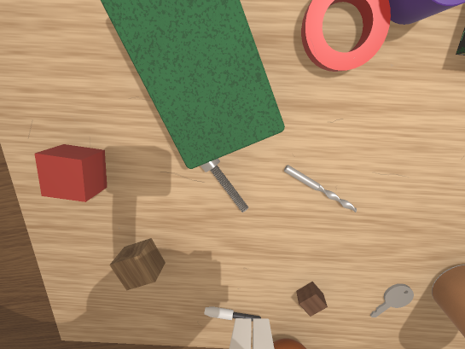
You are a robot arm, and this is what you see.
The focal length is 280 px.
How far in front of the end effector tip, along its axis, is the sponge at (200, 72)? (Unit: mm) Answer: 98 millimeters
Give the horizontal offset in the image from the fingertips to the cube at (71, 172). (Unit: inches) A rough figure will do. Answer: Left 5 inches
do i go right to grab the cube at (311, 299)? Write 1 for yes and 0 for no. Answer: 1
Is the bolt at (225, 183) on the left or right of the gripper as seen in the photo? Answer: Left
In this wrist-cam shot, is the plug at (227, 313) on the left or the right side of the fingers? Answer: Left
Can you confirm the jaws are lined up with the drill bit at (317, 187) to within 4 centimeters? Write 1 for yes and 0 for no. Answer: 0
